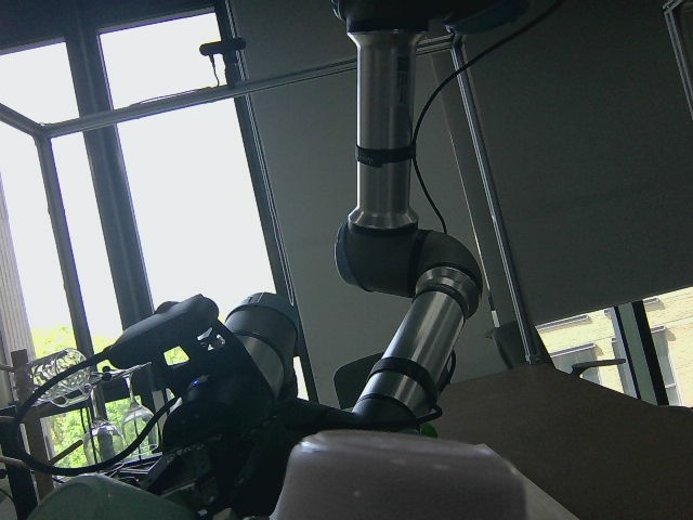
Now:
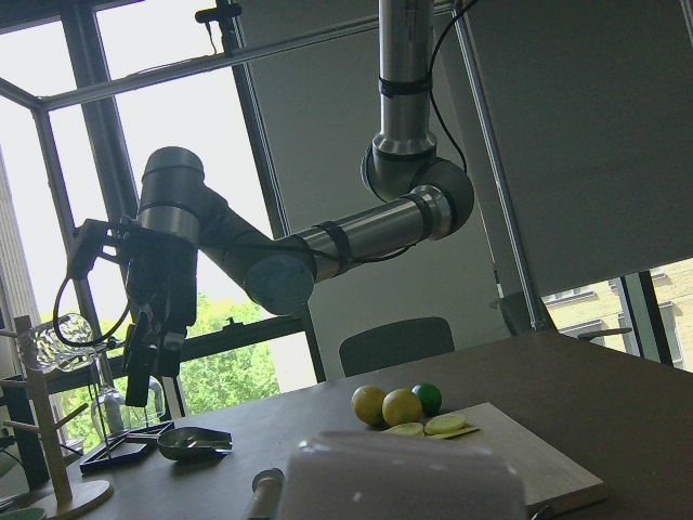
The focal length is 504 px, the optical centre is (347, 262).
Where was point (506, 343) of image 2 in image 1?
[501, 378]
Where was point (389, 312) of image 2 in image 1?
[384, 338]
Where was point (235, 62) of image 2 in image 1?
[237, 94]
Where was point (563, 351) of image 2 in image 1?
[558, 388]
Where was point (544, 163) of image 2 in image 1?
[538, 192]
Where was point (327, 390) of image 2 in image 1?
hidden
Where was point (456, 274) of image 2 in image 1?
hidden
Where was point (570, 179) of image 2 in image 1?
[564, 209]
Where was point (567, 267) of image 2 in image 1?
[561, 295]
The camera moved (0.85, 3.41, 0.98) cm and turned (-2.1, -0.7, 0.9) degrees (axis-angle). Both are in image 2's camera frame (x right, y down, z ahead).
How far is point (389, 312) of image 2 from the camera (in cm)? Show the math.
Match in image 1: (384, 338)
Lens distortion: small
With the camera's turn undone = (384, 338) rotated by (2.1, 0.7, -0.9) degrees = (391, 319)
Disparity in y = 319 - 312 = 7 px, too small to triangulate
Estimated depth ≈ 254.4 cm
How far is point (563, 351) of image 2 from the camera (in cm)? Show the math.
Match in image 1: (558, 388)
Lens distortion: small
With the camera's turn undone = (558, 388) rotated by (2.1, 0.7, -0.9) degrees = (565, 366)
Disparity in y = 366 - 351 = 15 px
Pixels from centre = 366 - 262 = 104 px
Depth = (focal length * move down - pixels from centre * move ahead) / disparity = (504 * 3.41 - 104 * 0.98) / 15 = (1718.64 - 101.92) / 15 = 1616.72 / 15 = 107.8 cm
